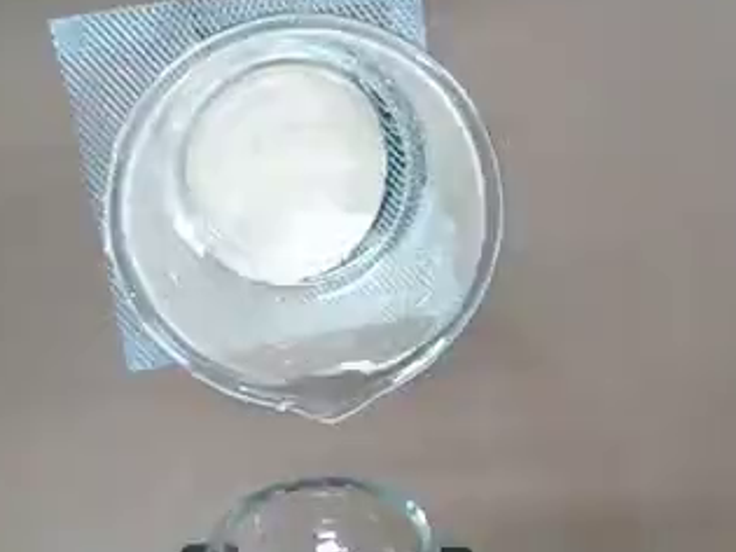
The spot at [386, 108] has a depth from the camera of 0.317 m.
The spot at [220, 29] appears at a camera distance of 0.308 m.
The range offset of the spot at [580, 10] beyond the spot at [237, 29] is 0.142 m.
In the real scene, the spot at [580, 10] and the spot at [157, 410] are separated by 0.297 m, point to point.
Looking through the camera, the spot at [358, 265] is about 0.329 m away.
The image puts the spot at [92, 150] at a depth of 0.312 m.
